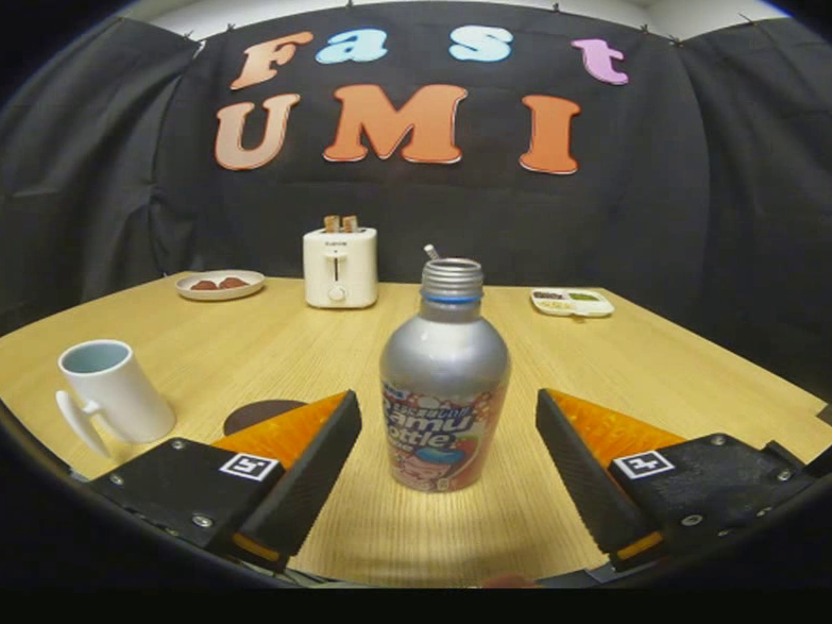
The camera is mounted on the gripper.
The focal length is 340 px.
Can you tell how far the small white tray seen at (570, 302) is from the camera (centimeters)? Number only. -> 68.2
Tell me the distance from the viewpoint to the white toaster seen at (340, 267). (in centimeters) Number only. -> 62.8
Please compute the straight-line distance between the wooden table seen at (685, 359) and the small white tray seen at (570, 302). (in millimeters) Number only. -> 308
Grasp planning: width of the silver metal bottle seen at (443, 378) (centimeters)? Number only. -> 7.0
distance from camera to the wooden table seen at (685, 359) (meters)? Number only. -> 0.400
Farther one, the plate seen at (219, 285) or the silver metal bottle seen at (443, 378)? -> plate
